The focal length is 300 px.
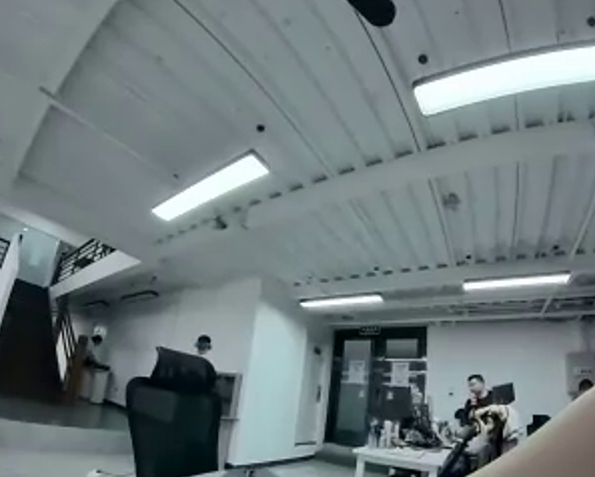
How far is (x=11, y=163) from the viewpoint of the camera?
219.8cm

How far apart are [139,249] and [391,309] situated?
4.115 meters

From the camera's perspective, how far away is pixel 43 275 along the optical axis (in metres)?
6.444

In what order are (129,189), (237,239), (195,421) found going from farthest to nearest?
1. (237,239)
2. (129,189)
3. (195,421)

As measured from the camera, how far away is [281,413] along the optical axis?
157.27 inches

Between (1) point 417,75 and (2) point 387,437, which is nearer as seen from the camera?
(1) point 417,75

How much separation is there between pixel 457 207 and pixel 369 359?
3.256 metres

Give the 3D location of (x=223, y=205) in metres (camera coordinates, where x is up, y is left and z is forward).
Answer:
(0.358, 0.751, 3.117)

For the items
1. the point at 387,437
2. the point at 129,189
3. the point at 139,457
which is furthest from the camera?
the point at 129,189

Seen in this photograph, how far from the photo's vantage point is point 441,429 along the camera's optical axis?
304.2 cm

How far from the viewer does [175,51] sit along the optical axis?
1718 mm

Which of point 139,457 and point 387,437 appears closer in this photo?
point 139,457

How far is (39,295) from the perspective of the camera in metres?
5.323

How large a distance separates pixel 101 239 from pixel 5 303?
2.287 metres

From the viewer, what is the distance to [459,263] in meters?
3.650

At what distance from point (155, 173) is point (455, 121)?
2459 mm

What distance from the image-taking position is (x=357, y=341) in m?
5.224

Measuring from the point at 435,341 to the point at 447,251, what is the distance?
2030mm

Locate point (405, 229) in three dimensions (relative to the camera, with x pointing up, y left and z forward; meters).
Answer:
(0.120, -1.135, 3.238)

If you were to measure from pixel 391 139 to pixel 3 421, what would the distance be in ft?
14.233

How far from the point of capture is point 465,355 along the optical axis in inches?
172.25

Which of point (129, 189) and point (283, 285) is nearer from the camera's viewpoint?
point (129, 189)

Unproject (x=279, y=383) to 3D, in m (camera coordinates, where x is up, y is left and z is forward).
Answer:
(-2.129, 0.224, 4.102)
